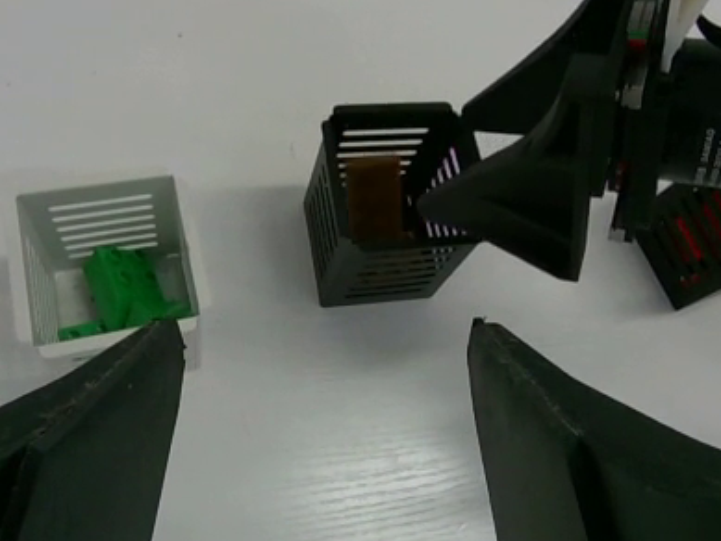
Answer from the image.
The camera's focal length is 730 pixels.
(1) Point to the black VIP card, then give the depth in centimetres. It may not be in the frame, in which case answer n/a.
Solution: n/a
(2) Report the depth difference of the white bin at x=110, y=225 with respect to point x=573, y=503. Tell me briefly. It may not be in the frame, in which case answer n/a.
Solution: Relative to point x=573, y=503, the white bin at x=110, y=225 is further back by 30.6 centimeters.
